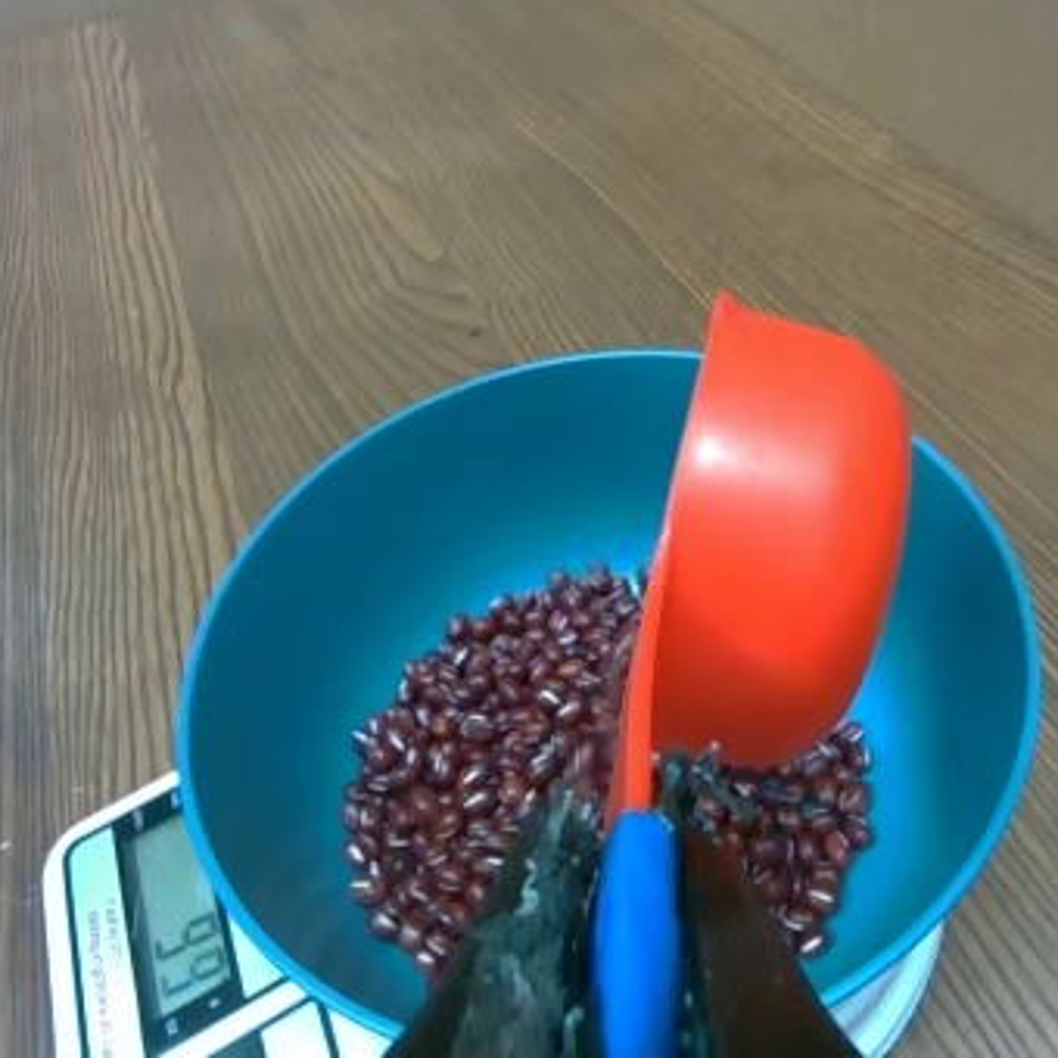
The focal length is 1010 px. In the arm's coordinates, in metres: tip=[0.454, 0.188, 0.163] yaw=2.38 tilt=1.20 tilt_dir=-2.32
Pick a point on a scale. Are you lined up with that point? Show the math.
Scale: at (169, 984)
Where the gripper would land if lowered straight down: below the image
Offset right in the image ~ -0.121 m
Offset up in the image ~ 0.042 m
Image right, in the arm's axes = (cos(yaw), sin(yaw)) = (cos(2.38), sin(2.38)) = (-0.724, 0.690)
Image up, in the arm's axes = (-sin(yaw), cos(yaw)) = (-0.690, -0.724)
Move = offset right * image right + offset up * image up = -0.121 * (-0.724, 0.690) + 0.042 * (-0.690, -0.724) = (0.059, -0.114) m
Target = tip + move = (0.454, 0.188) + (0.059, -0.114) = (0.513, 0.074) m
Distance to move = sqrt(0.059**2 + (-0.114)**2) = 0.128 m
Lined up (within 0.02 m)? 0.128 >= 0.02, so no
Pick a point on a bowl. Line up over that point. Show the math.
Bowl: at (499, 486)
Where the gripper would land if lowered straight down: below the image
Offset right in the image ~ -0.045 m
Offset up in the image ~ 0.150 m
Image right, in the arm's axes = (cos(yaw), sin(yaw)) = (cos(2.38), sin(2.38)) = (-0.724, 0.690)
Image up, in the arm's axes = (-sin(yaw), cos(yaw)) = (-0.690, -0.724)
Move = offset right * image right + offset up * image up = -0.045 * (-0.724, 0.690) + 0.150 * (-0.690, -0.724) = (-0.071, -0.140) m
Target = tip + move = (0.454, 0.188) + (-0.071, -0.140) = (0.383, 0.048) m
Distance to move = sqrt((-0.071)**2 + (-0.140)**2) = 0.157 m
Lined up already (within 0.02 m)? 0.157 >= 0.02, so no
